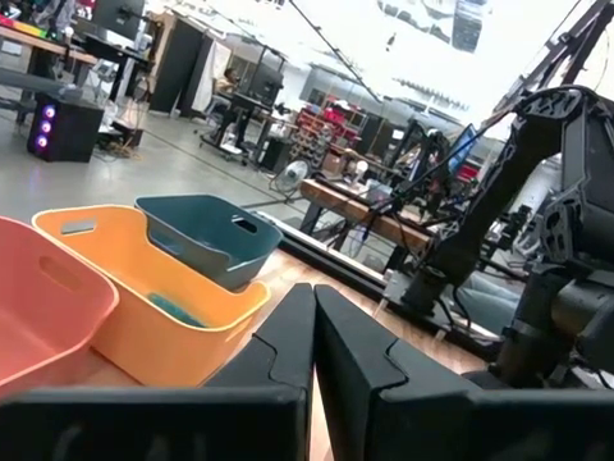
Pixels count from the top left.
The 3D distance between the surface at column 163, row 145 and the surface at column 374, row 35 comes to 278.4 cm.
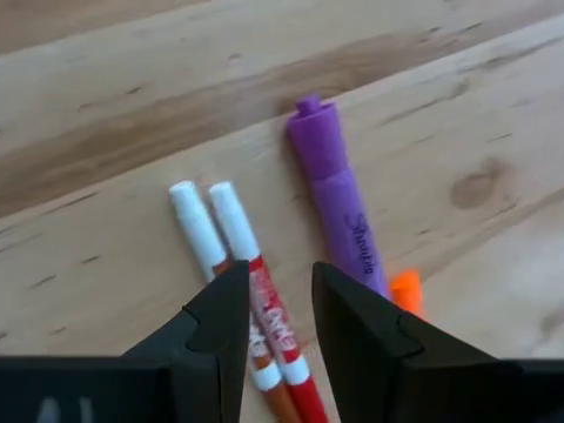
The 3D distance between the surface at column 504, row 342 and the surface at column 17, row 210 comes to 26.5 cm.
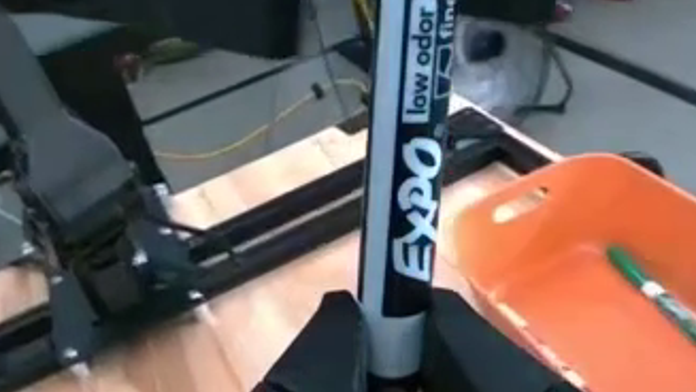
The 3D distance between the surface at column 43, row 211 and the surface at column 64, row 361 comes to 12.8 cm.
